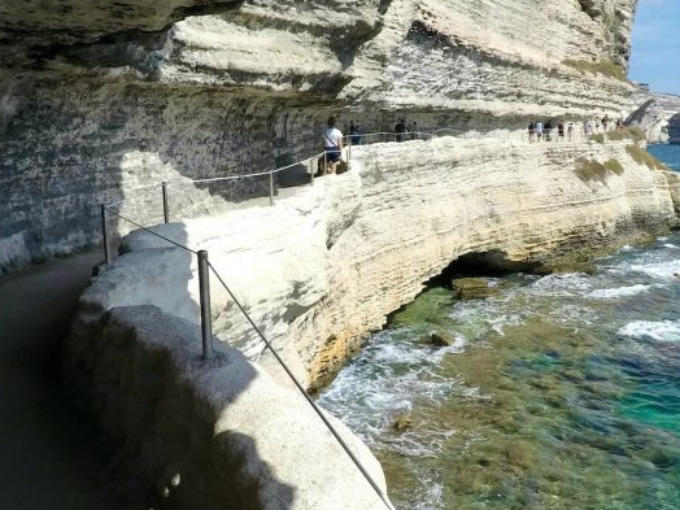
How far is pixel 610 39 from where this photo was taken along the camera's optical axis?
149 feet

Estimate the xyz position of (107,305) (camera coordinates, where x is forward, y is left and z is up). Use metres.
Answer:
(7.53, 2.46, -0.54)

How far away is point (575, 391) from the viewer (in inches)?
603

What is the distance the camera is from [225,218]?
11315 millimetres

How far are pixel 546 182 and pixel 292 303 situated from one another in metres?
20.6

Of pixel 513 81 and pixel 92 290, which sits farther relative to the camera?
pixel 513 81

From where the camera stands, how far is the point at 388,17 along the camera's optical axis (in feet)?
72.0

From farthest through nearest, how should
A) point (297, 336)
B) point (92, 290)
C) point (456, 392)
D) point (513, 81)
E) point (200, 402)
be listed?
1. point (513, 81)
2. point (456, 392)
3. point (297, 336)
4. point (92, 290)
5. point (200, 402)

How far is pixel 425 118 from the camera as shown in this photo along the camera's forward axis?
27725 millimetres

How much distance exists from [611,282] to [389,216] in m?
10.0

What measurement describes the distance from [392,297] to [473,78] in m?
12.0

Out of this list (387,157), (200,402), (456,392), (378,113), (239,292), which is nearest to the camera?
(200,402)

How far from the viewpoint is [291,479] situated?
162 inches

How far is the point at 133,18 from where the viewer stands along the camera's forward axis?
7.83 m

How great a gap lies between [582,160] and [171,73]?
2307cm

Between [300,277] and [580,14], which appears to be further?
[580,14]

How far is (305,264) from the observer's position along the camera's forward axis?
12082 mm

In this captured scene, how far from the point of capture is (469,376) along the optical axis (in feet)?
52.4

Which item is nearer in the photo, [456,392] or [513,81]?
[456,392]

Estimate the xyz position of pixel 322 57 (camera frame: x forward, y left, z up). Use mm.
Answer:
(18112, 430, 4990)

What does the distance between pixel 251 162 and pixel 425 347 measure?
694cm

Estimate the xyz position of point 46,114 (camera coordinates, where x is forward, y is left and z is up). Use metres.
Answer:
(12.79, 5.22, 2.48)

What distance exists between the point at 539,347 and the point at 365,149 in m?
7.22
